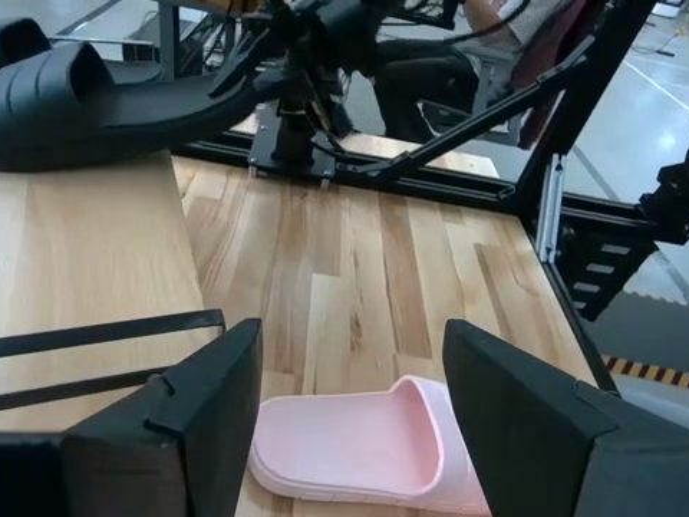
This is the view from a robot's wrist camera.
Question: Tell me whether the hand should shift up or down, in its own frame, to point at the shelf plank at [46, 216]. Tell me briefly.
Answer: Move down.

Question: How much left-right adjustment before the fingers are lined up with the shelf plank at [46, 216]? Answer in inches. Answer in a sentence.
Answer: The left-right offset of the shelf plank at [46, 216] with respect to the end effector is 8.0 inches to the left.

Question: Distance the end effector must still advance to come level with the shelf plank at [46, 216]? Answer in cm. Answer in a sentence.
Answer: The gripper's remaining advance to be level with the shelf plank at [46, 216] is 21.8 centimetres.

